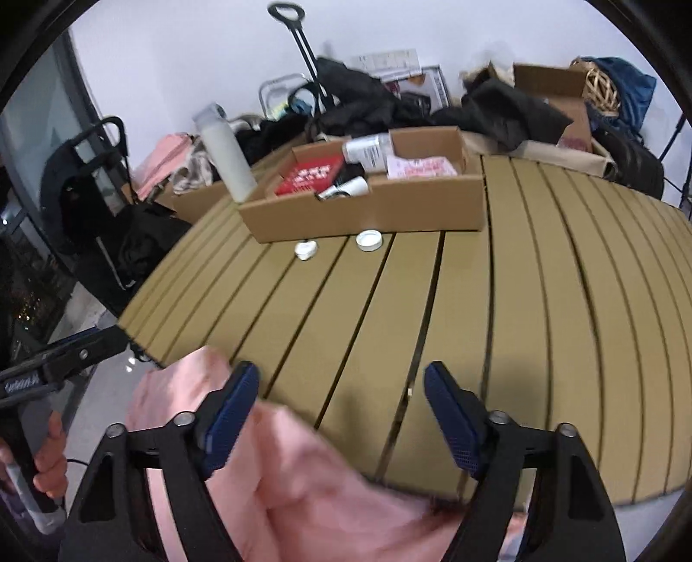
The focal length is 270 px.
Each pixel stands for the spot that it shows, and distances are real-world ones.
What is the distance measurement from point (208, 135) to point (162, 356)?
15.80 inches

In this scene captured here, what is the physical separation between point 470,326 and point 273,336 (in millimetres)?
189

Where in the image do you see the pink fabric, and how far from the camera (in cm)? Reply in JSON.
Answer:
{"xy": [303, 484], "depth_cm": 13.6}

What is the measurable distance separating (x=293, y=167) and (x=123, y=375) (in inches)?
54.25

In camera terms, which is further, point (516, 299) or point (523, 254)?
point (523, 254)

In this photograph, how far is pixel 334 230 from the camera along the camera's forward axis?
13.05 inches

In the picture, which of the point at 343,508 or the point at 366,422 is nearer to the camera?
the point at 343,508

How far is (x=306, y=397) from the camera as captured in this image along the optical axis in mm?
210

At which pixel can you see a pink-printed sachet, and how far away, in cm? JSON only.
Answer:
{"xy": [422, 167], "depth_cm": 37.3}

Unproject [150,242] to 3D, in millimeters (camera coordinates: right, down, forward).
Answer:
(-605, -164, 679)

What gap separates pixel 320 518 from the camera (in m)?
0.125

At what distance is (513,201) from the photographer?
0.302 m

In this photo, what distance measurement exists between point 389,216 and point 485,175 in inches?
8.69

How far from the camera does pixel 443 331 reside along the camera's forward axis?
21.5 cm

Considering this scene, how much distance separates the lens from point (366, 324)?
9.47 inches

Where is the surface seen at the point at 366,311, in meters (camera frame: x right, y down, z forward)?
(0.025, 0.017, 0.258)

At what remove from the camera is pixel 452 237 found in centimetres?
28.5

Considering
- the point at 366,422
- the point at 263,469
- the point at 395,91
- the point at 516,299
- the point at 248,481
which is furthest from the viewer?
the point at 395,91

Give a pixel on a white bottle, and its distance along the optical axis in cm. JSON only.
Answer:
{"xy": [368, 149], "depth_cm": 38.5}

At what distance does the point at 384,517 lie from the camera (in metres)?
0.127
